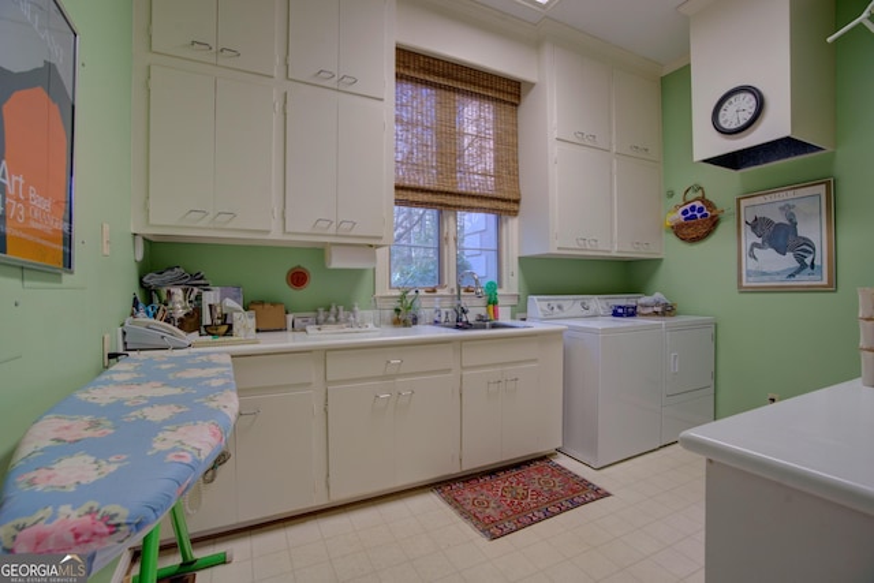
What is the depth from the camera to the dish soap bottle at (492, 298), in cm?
284.2
